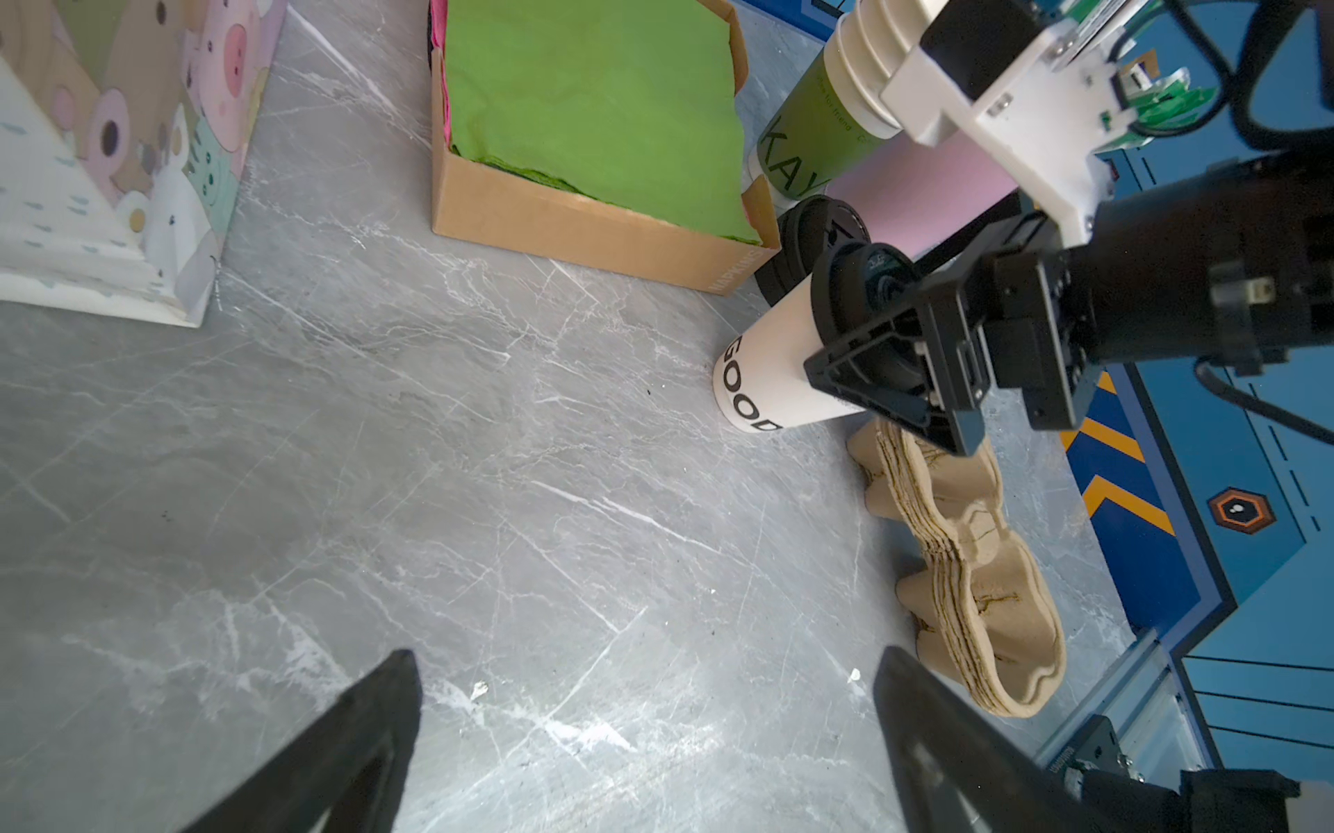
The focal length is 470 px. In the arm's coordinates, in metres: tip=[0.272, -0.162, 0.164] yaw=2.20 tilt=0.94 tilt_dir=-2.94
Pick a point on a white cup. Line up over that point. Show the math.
White cup: at (765, 375)
Going straight down, the gripper lands at: (492, 629)
Offset right in the image ≈ 0.132 m
Offset up in the image ≈ 0.129 m
Image right, in the arm's axes = (cos(yaw), sin(yaw)) = (cos(2.20), sin(2.20)) = (-0.589, 0.808)
Image up, in the arm's axes = (-sin(yaw), cos(yaw)) = (-0.808, -0.589)
Move = offset right × image right + offset up × image up = 0.132 × (-0.589, 0.808) + 0.129 × (-0.808, -0.589) = (-0.182, 0.031) m
New position = tip + move = (0.272, -0.162) + (-0.182, 0.031) = (0.090, -0.131) m
Length of the move = √((-0.182)² + 0.031²) = 0.185 m
Already lined up (within 0.02 m)? 0.185 ≥ 0.02, so no
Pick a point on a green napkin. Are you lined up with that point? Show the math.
Green napkin: at (591, 94)
Going straight down, the gripper lands at: (492, 629)
Offset right in the image ≈ 0.013 m
Offset up in the image ≈ 0.271 m
Image right, in the arm's axes = (cos(yaw), sin(yaw)) = (cos(2.20), sin(2.20)) = (-0.589, 0.808)
Image up, in the arm's axes = (-sin(yaw), cos(yaw)) = (-0.808, -0.589)
Move = offset right × image right + offset up × image up = 0.013 × (-0.589, 0.808) + 0.271 × (-0.808, -0.589) = (-0.227, -0.149) m
New position = tip + move = (0.272, -0.162) + (-0.227, -0.149) = (0.045, -0.311) m
Length of the move = √((-0.227)² + (-0.149)²) = 0.272 m
Lined up (within 0.02 m)? 0.272 ≥ 0.02, so no
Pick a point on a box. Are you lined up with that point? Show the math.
Box: at (577, 224)
Going straight down, the gripper lands at: (492, 629)
Offset right in the image ≈ 0.014 m
Offset up in the image ≈ 0.193 m
Image right, in the arm's axes = (cos(yaw), sin(yaw)) = (cos(2.20), sin(2.20)) = (-0.589, 0.808)
Image up, in the arm's axes = (-sin(yaw), cos(yaw)) = (-0.808, -0.589)
Move = offset right × image right + offset up × image up = 0.014 × (-0.589, 0.808) + 0.193 × (-0.808, -0.589) = (-0.164, -0.102) m
New position = tip + move = (0.272, -0.162) + (-0.164, -0.102) = (0.108, -0.264) m
Length of the move = √((-0.164)² + (-0.102)²) = 0.193 m
Lined up (within 0.02 m)? 0.193 ≥ 0.02, so no
